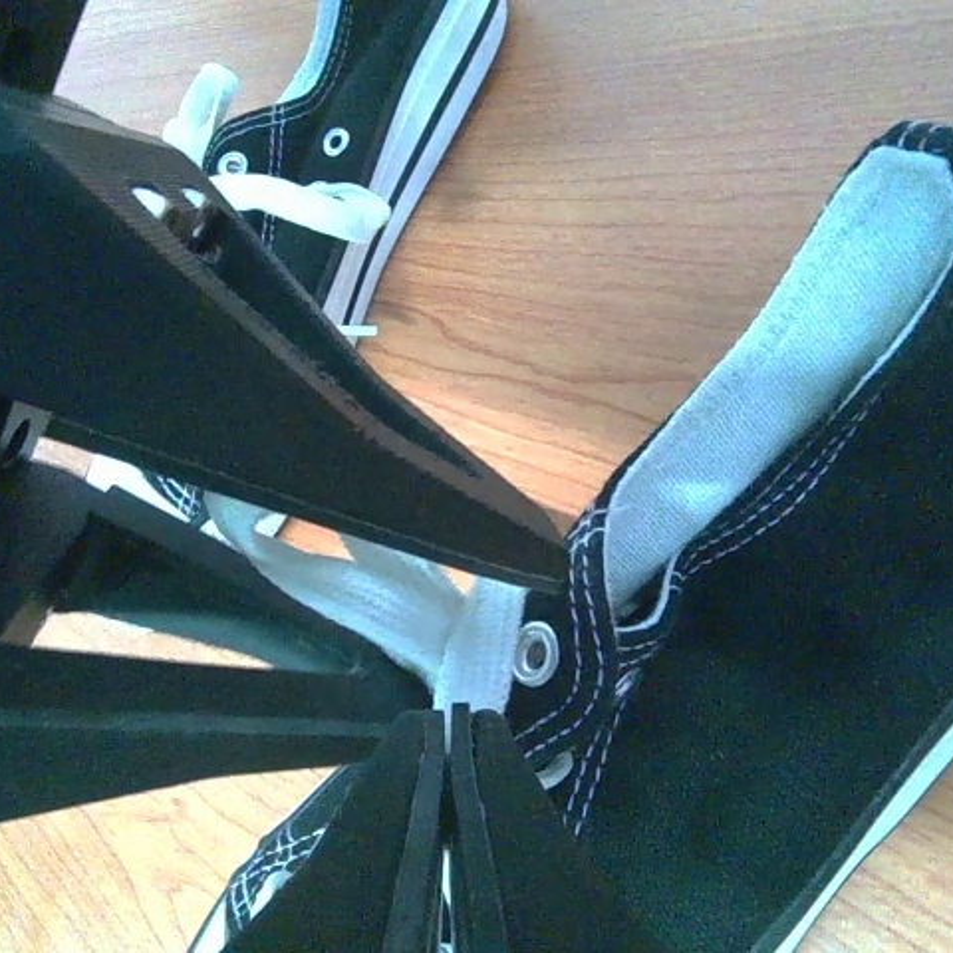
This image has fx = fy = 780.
Which side edge of the image is the metal eyelet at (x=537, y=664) not nearer to than the shoe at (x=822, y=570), left or right?
Answer:
right
If you spun the picture half a turn, which of the white sole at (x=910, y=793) or the shoe would sit higher in the frame?
Answer:
the white sole
In which direction, right or left, would the white sole travel across the frame if it were taken away from the middle?
Answer:
right
To find the metal eyelet in the image after spotting the white sole, should I look right or left?
Answer:
left
If the camera pans steadily, which direction, right or left, keeps the shoe in view the longest?
Answer:
right
